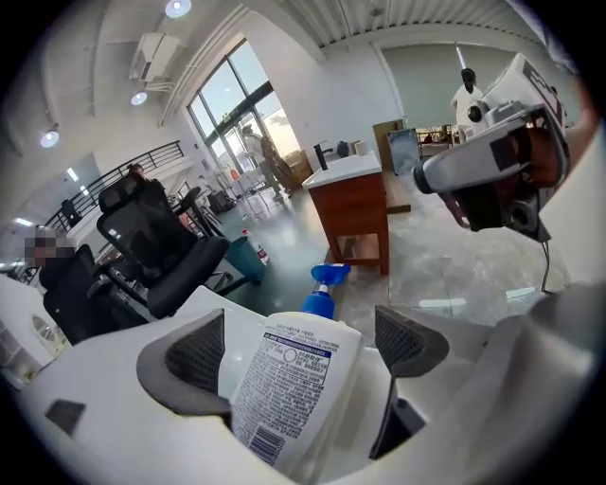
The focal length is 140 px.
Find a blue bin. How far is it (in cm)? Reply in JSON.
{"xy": [240, 255], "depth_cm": 93.6}
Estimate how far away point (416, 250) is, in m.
1.027
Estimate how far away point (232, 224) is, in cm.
300.9
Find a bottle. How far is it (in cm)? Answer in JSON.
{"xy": [258, 246], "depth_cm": 117.6}
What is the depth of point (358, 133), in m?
2.673
